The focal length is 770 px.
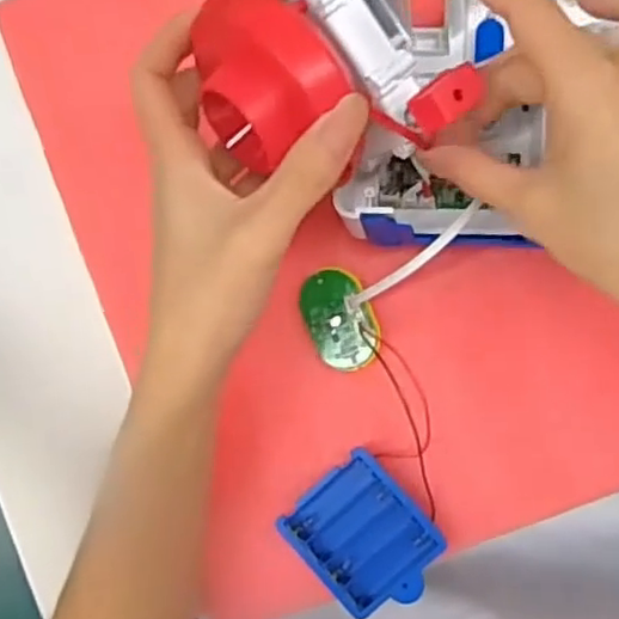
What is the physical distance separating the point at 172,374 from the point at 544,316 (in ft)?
0.650

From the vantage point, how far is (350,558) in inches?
15.77

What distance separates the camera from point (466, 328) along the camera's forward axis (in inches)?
16.10

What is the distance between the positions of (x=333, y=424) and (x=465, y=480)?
0.077m

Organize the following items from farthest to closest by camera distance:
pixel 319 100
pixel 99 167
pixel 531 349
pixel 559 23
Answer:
pixel 99 167, pixel 531 349, pixel 319 100, pixel 559 23

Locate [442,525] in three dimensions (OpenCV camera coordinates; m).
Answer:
(0.071, 0.114, 0.398)

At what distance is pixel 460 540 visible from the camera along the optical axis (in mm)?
397

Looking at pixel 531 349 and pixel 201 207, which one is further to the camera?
pixel 531 349

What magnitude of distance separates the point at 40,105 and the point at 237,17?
19.2 centimetres

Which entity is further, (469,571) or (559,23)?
(469,571)

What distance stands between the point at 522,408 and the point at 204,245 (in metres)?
0.195

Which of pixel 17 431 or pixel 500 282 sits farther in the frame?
pixel 17 431

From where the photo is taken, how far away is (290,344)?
1.360 ft

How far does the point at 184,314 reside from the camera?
1.068 feet

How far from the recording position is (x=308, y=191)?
0.304m

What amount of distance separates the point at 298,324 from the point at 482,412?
0.109 meters

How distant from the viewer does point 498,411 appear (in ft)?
1.333

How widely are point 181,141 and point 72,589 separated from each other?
21.5 cm

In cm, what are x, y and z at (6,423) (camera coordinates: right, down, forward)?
(-17.9, 6.9, 46.9)

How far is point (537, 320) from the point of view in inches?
15.91

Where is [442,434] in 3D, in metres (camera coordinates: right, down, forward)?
(0.072, 0.067, 0.407)

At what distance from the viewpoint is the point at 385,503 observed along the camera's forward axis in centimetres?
39.7

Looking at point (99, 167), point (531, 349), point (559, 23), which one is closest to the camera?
point (559, 23)
